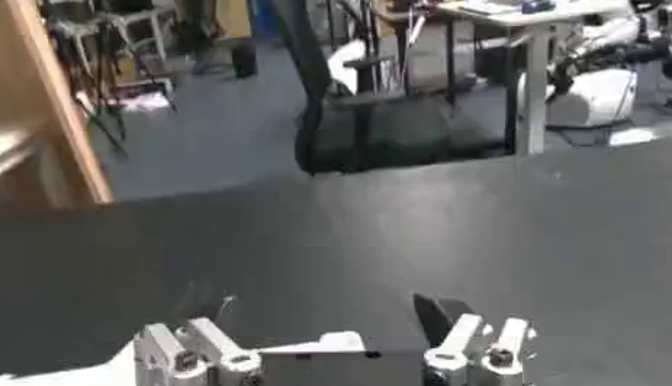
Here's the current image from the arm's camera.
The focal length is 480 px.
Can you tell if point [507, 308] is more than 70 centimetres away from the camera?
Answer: No.
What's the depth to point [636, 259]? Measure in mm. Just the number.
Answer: 378
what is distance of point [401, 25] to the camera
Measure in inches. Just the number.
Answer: 86.0
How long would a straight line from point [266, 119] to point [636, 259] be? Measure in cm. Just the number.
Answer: 359.0
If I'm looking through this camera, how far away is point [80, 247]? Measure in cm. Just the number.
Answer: 50.8
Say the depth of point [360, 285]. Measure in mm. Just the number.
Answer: 388
